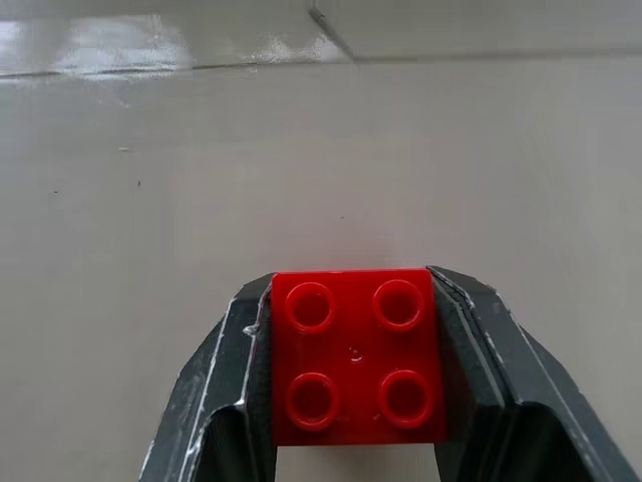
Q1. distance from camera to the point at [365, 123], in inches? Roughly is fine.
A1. I'd estimate 5 in.

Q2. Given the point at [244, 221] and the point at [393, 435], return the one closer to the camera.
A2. Going with the point at [393, 435].

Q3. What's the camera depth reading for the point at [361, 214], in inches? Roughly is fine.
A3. Maybe 5 in.

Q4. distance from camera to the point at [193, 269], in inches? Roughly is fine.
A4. Estimated at 4 in.

